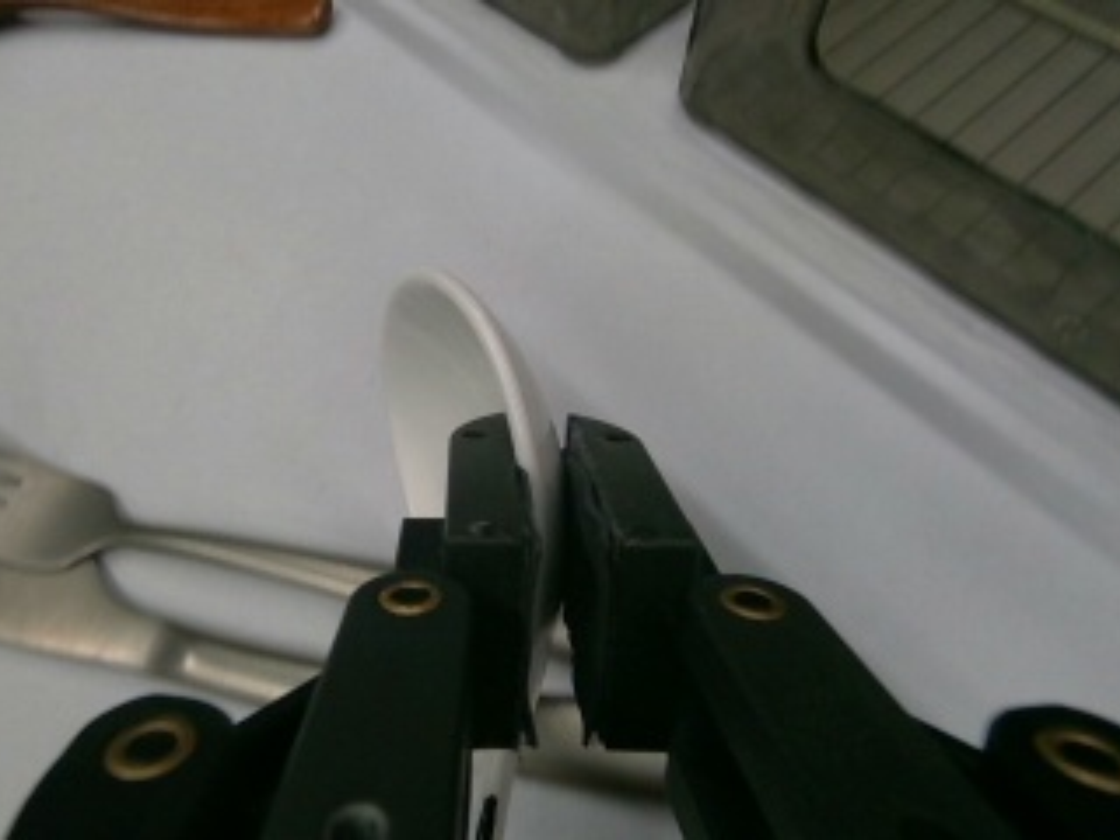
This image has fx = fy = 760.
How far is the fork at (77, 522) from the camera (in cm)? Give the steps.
Actual size: about 2.0 cm
Edge pixels: (62, 567), (91, 481)
Size in the image = sqrt((91 - 62)^2 + (567 - 481)^2) = 91 px
Depth = focal length * actual size / size in the image = 760 * 2.0 / 91 = 16.7 cm
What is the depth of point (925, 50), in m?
0.20
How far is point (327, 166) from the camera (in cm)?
21.2
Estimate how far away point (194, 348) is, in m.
0.19
